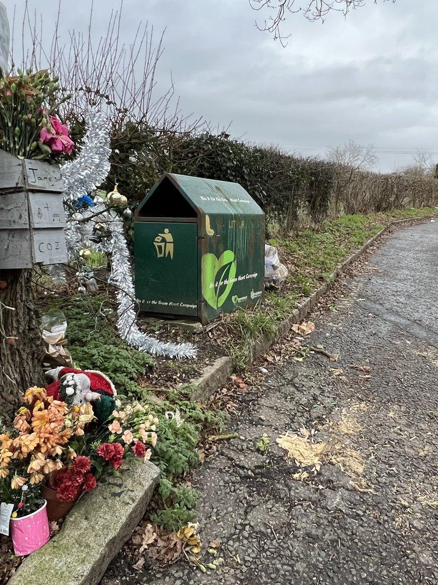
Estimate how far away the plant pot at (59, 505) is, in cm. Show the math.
Endpoints: (52, 488), (52, 521)
Physical size ≈ 12.6 cm
Size in pixels = 521 − 488 = 33 px
Focal length ≈ 460 px
Depth = focal length × physical size ÷ size in pixels = 460 × 12.6 ÷ 33 = 175.6 cm
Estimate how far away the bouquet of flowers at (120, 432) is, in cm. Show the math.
Endpoints: (86, 435), (158, 435)
Physical size ≈ 30.9 cm
Size in pixels = 158 − 86 = 72 px
Depth = focal length × physical size ÷ size in pixels = 460 × 30.9 ÷ 72 = 197.4 cm
